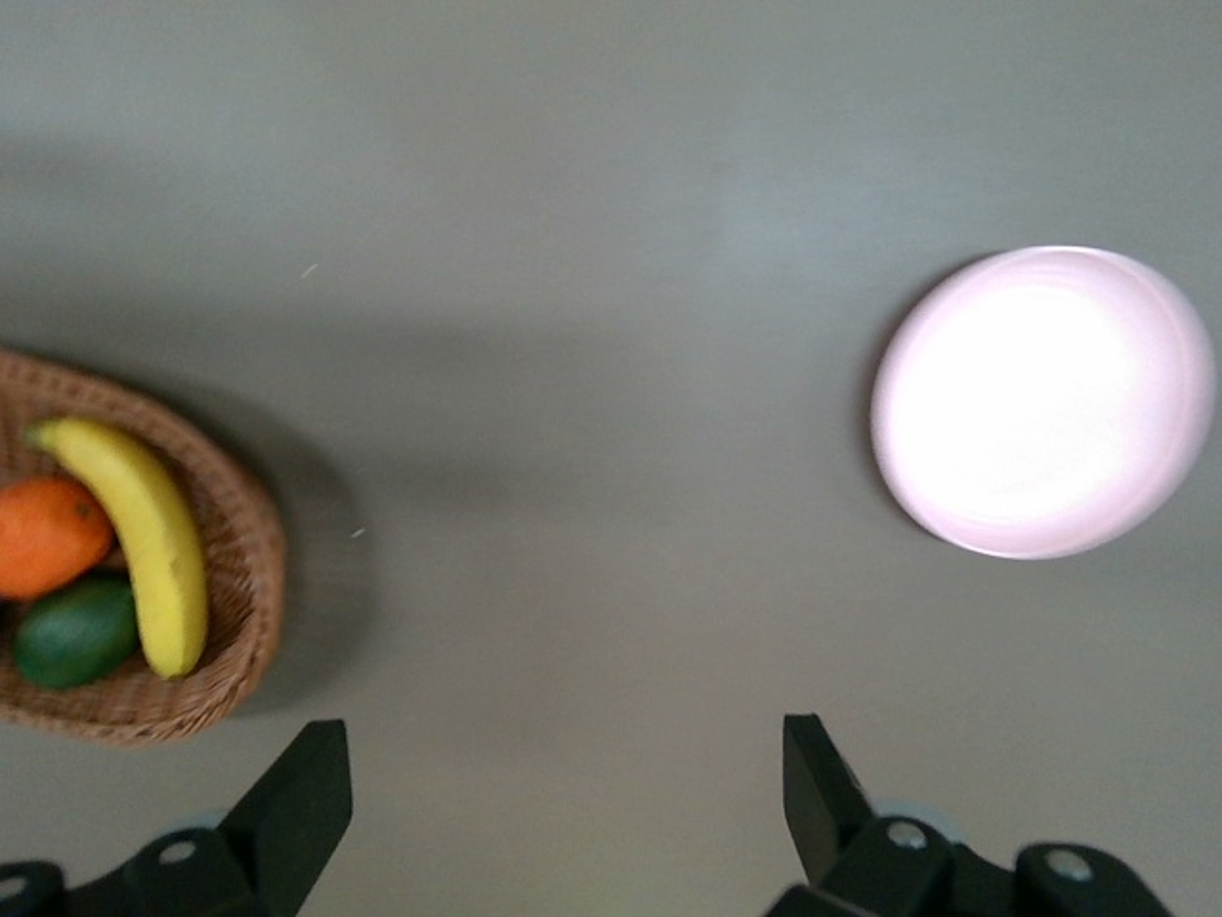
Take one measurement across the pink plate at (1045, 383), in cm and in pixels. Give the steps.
Real size ≈ 19.9 cm
Edge pixels: (1043, 247), (1043, 556)
Size in pixels = 556 − 247 = 309 px
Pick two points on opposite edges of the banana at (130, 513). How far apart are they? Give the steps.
Real size ≈ 16.8 cm
Edge pixels: (79, 417), (203, 648)
Size in pixels = √((203 − 79)² + (648 − 417)²) = 262 px
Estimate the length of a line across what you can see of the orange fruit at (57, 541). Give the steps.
Real size ≈ 6.8 cm
Edge pixels: (57, 478), (57, 587)
Size in pixels = 587 − 478 = 109 px
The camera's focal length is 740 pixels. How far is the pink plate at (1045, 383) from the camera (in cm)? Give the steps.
Distance from the camera = focal length × real size ÷ size in pixels = 740 × 19.9 ÷ 309 = 47.7 cm
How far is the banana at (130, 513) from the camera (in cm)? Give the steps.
Distance from the camera = focal length × real size ÷ size in pixels = 740 × 16.8 ÷ 262 = 47.5 cm
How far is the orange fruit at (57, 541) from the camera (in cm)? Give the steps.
Distance from the camera = focal length × real size ÷ size in pixels = 740 × 6.8 ÷ 109 = 46.2 cm
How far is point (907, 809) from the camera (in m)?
0.557
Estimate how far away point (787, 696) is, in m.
0.538
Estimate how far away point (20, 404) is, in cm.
48.7
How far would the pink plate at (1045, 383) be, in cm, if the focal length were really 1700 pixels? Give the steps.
Distance from the camera = focal length × real size ÷ size in pixels = 1700 × 19.9 ÷ 309 = 109.5 cm
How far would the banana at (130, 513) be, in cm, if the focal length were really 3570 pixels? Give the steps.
Distance from the camera = focal length × real size ÷ size in pixels = 3570 × 16.8 ÷ 262 = 228.9 cm
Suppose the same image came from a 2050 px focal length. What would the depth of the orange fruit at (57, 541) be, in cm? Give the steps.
Distance from the camera = focal length × real size ÷ size in pixels = 2050 × 6.8 ÷ 109 = 127.9 cm
